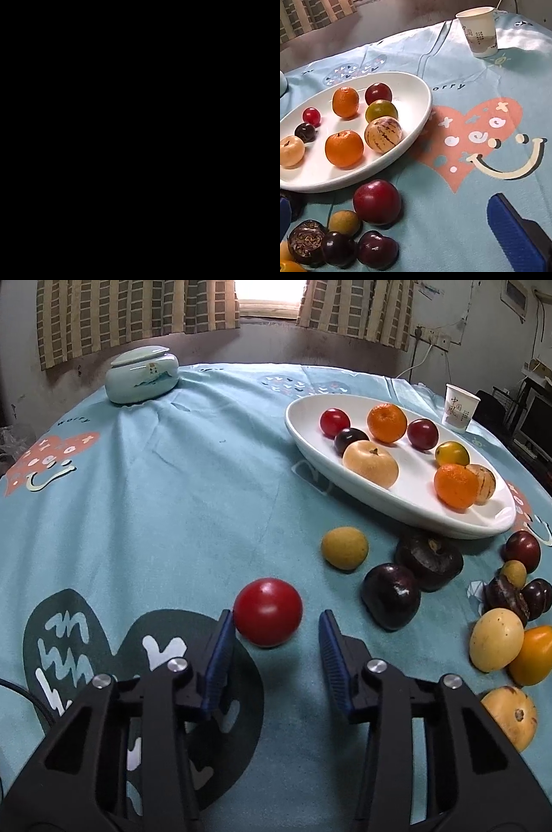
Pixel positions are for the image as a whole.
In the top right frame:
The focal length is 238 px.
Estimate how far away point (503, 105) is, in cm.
26.9
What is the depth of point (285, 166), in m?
0.297
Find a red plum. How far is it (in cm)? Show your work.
Pixel: (377, 202)
Edges: (353, 206), (401, 200)
Apparent span = √((401 - 353)² + (206 - 200)²) = 48 px
Physical span ≈ 4.1 cm
Depth = focal length · physical span / apparent span = 238 · 4.1 / 48 = 20.3 cm
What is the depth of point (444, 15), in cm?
103.6
